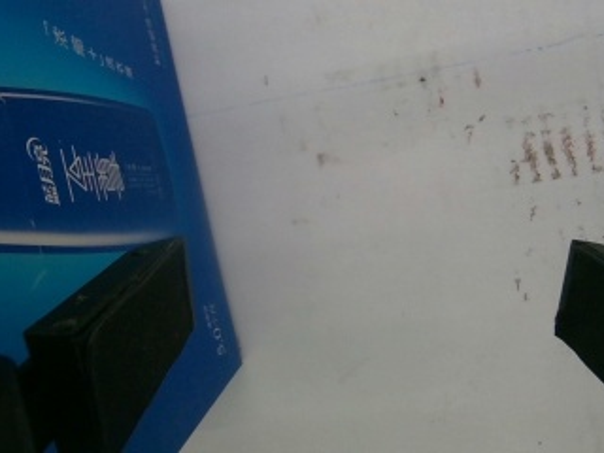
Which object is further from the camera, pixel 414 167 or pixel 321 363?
pixel 321 363

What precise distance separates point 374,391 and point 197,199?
0.168m

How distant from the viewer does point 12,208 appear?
12.2 cm

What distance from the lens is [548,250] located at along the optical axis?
0.785ft

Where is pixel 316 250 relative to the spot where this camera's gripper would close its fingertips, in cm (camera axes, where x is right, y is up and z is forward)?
(-0.9, -0.7, 14.8)

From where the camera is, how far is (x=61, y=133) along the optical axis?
14.7 cm

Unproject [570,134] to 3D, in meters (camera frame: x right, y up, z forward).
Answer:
(0.159, 0.054, 0.230)

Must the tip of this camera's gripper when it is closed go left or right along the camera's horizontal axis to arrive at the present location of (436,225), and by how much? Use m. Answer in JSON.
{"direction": "right", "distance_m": 0.065}

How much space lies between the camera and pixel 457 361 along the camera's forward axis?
0.255 m

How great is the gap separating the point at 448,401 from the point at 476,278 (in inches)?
3.29

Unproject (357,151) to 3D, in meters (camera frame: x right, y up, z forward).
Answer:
(0.034, 0.046, 0.249)

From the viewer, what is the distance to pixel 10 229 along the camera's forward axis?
120 mm

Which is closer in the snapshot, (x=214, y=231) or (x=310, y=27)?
(x=310, y=27)

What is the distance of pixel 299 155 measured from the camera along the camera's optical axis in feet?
0.837

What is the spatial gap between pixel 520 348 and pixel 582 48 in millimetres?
184

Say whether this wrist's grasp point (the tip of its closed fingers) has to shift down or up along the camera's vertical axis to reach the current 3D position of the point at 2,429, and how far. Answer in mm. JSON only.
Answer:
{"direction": "down", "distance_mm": 18}

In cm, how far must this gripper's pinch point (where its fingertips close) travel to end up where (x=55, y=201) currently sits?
10.3

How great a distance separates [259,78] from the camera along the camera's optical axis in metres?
0.253

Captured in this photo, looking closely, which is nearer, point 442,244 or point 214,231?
point 442,244

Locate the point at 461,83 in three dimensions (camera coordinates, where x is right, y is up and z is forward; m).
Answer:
(0.095, 0.085, 0.236)

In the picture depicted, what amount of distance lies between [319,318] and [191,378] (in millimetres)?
90

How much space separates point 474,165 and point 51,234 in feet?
0.705

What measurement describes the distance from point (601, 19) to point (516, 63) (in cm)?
5.2

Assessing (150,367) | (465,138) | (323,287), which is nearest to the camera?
(150,367)

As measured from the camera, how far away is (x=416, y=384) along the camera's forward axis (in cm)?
26.1

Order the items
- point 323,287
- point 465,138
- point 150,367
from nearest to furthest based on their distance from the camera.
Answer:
point 150,367
point 465,138
point 323,287

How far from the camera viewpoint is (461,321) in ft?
0.828
